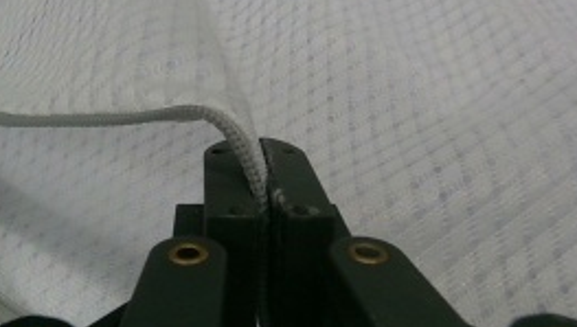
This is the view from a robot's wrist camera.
far object pixel (356, 264) vs pixel (62, 275) = pixel (62, 275)
real distance pixel (62, 275) to pixel (317, 284) = 3.4 inches
line length pixel (356, 264) to pixel (16, 251) = 4.4 inches
depth to pixel (317, 284) = 3.2 inches
range to pixel (345, 73) = 6.7 inches
pixel (16, 251) or pixel (262, 20) in front = pixel (16, 251)
pixel (341, 176) z-depth = 5.8 inches
